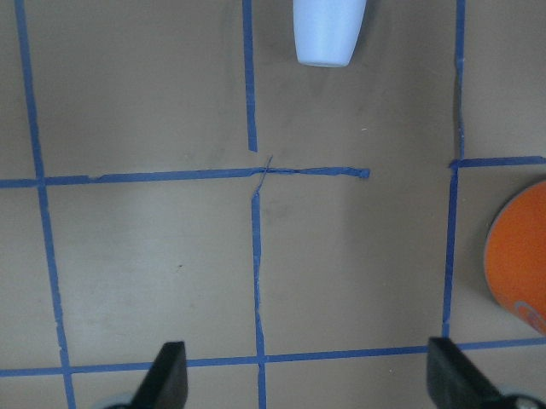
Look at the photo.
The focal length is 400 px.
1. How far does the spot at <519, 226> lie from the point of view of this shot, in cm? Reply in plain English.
The distance from the camera to the spot at <519, 226> is 42.3 cm.
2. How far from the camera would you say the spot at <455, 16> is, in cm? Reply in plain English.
The distance between the lens and the spot at <455, 16> is 43.9 cm.
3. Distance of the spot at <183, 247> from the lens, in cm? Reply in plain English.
From the viewpoint of this photo, the spot at <183, 247> is 46.7 cm away.
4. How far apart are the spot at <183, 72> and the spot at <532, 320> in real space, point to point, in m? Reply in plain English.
The spot at <532, 320> lies at a distance from the spot at <183, 72> of about 0.455 m.
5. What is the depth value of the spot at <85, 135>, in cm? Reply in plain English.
Relative to the camera, the spot at <85, 135> sits at a depth of 44.4 cm.
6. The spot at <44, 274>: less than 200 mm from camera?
No.
